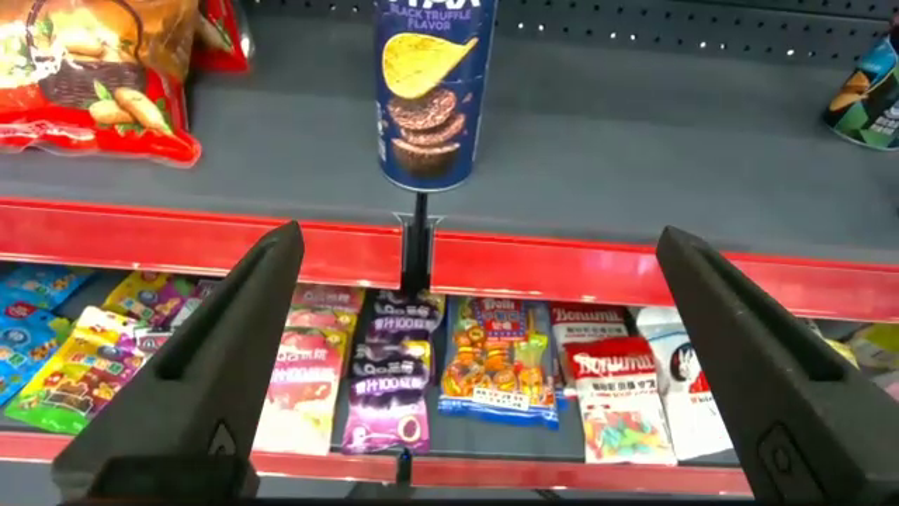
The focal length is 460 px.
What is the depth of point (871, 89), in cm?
37.9
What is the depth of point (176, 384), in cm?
7.7
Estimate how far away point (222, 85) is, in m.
0.36
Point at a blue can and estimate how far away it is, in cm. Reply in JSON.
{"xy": [431, 33], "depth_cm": 22.6}
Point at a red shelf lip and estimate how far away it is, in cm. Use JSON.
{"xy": [488, 264], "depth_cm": 28.4}
